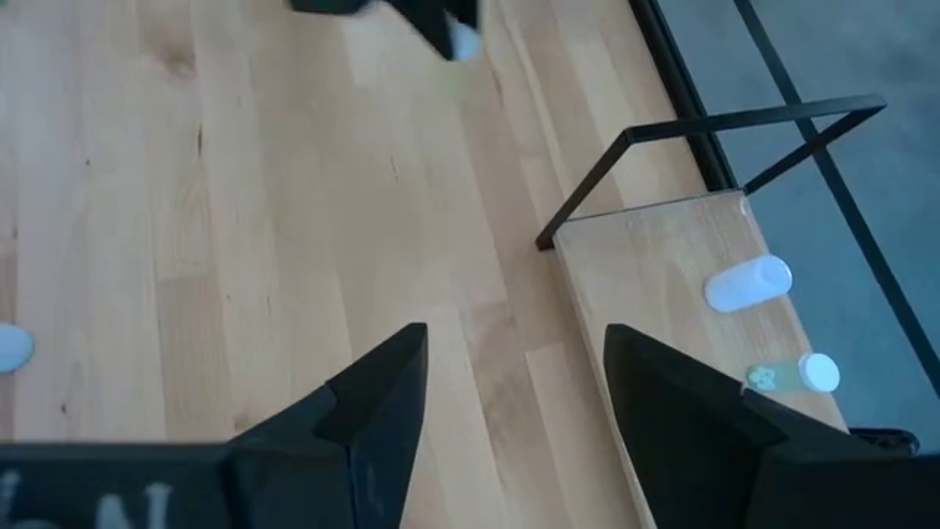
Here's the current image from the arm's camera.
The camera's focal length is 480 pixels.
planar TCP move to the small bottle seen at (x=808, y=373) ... 0.231 metres to the right, 0.136 metres down
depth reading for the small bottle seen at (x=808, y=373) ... 0.337 metres
